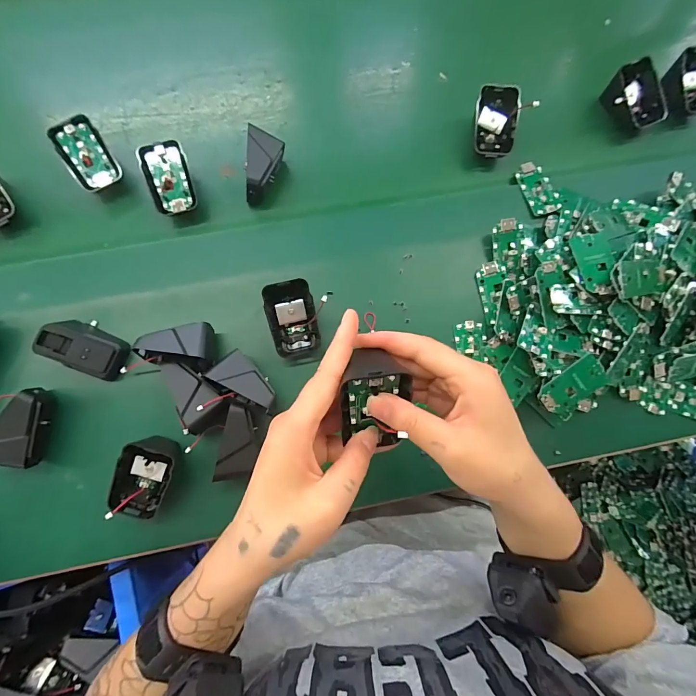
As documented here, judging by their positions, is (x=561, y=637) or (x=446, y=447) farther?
(x=561, y=637)

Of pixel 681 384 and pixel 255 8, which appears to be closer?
pixel 681 384

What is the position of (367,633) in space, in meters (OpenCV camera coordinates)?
(0.015, 0.214, 0.275)

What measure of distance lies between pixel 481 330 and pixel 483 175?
0.189 meters

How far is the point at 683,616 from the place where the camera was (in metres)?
0.619

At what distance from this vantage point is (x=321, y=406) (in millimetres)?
209

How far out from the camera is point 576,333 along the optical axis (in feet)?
1.159

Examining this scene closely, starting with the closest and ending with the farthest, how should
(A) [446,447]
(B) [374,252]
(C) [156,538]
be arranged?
(A) [446,447] < (C) [156,538] < (B) [374,252]

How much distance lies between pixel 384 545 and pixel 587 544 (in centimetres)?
18.8

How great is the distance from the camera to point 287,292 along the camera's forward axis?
1.121ft

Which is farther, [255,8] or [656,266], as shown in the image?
[255,8]

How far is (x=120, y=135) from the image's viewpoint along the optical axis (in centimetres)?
41.5

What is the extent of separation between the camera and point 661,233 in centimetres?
36.2

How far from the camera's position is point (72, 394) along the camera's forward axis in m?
0.350

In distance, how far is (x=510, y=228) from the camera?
0.371 metres

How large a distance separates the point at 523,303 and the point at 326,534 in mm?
287

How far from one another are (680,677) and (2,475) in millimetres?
551

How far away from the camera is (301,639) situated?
0.997 feet

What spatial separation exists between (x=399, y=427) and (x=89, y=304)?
0.340 meters

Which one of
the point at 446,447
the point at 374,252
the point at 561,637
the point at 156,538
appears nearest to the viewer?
the point at 446,447

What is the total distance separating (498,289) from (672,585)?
675 mm

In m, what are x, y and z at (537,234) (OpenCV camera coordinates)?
(0.200, -0.120, 0.385)

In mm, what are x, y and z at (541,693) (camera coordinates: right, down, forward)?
(109, 194, 205)
